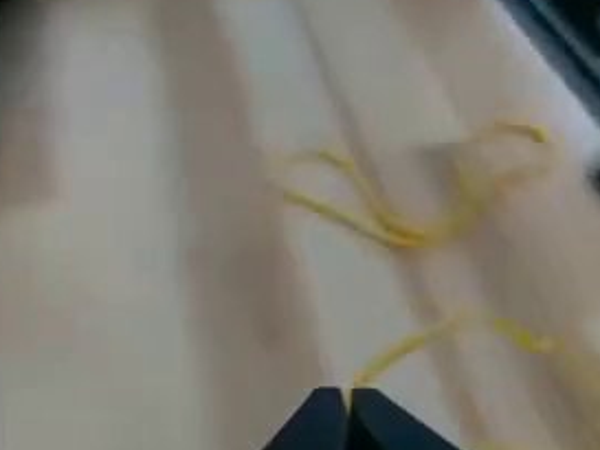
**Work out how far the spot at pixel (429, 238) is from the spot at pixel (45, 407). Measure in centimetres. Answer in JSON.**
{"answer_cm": 15.1}

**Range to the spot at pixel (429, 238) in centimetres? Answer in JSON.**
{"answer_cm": 27.2}

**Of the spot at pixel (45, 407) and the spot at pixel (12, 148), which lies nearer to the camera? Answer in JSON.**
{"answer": "spot at pixel (45, 407)"}

